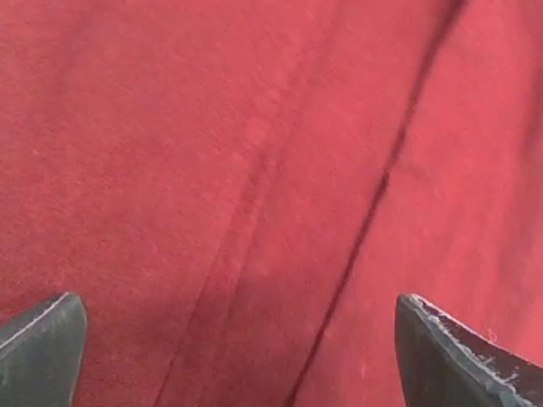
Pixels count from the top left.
(1) what's the forward distance to the maroon cloth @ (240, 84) from the fingertips along the approach axis
Solution: 6.8 cm
